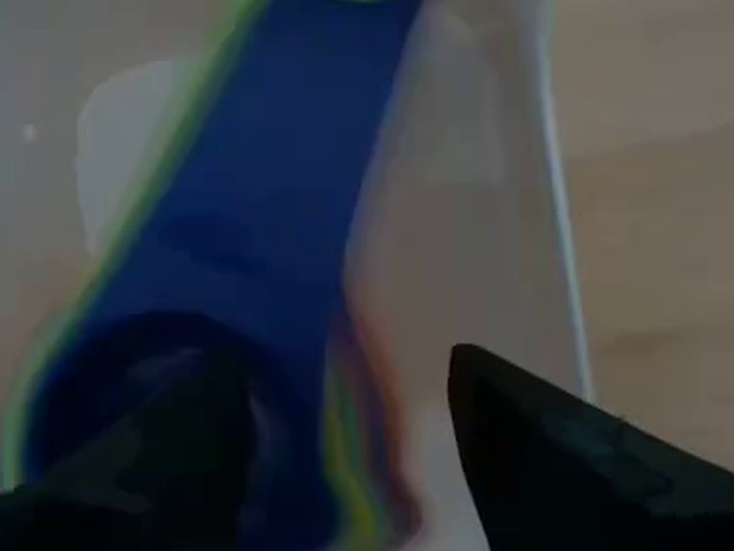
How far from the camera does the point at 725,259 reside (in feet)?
0.542

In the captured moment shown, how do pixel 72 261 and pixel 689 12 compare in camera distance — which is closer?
pixel 689 12

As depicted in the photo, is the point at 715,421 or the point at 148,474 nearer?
the point at 148,474

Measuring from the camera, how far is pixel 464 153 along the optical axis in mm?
172

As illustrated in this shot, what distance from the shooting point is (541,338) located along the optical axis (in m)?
0.173

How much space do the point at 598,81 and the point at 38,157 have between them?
0.157 meters

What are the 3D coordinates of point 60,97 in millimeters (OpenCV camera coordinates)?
(-91, -53, 181)

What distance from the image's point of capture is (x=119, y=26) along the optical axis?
179 millimetres

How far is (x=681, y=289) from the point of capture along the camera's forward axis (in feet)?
0.549

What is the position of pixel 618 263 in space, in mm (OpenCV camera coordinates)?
(63, -3, 169)

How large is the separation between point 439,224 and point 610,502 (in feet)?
0.378

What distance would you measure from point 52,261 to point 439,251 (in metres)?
0.113

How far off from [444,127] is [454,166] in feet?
0.035

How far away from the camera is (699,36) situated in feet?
0.531

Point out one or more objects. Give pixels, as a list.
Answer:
- long flat blue handle (308, 83)

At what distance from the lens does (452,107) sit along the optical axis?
0.562 ft

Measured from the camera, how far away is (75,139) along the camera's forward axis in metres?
0.186
